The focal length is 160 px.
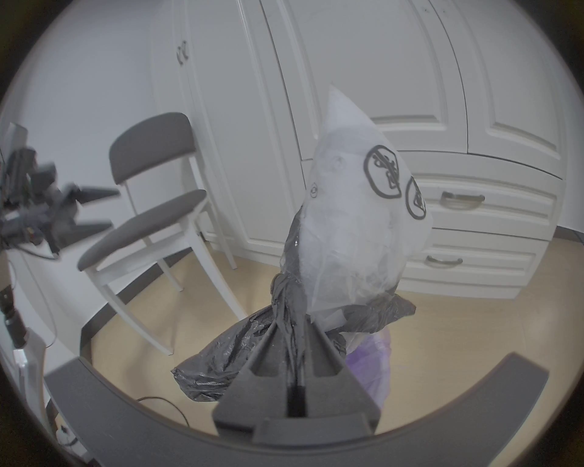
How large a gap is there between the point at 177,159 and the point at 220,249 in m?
0.59

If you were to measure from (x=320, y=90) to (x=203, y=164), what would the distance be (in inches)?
21.63

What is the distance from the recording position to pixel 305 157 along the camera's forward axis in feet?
1.27

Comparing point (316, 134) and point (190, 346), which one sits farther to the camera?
point (190, 346)

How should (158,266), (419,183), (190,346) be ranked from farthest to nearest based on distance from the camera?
(158,266), (190,346), (419,183)

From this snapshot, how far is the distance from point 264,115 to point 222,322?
0.70 meters

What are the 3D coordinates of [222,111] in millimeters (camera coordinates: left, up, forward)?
(233, 408, 416)

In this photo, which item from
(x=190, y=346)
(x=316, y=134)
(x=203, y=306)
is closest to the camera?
(x=316, y=134)

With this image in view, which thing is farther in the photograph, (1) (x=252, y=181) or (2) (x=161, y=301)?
(2) (x=161, y=301)

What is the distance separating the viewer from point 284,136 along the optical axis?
1.247 feet

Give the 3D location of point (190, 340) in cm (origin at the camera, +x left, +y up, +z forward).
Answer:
(37.6, -39.4, 44.9)

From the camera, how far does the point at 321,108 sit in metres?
0.30

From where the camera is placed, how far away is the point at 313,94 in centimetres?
28.9

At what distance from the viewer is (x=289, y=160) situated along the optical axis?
1.359 ft

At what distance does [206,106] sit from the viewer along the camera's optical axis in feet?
1.41

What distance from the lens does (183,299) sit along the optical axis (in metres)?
0.65

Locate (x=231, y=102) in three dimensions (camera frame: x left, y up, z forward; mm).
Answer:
(190, 410, 385)

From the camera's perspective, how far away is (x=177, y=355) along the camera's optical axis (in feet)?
1.29

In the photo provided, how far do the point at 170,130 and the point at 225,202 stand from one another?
37.7 centimetres

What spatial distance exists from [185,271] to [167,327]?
412mm

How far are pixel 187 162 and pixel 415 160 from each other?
2.948ft

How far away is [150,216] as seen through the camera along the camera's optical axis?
0.29m

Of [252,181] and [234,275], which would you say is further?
[234,275]
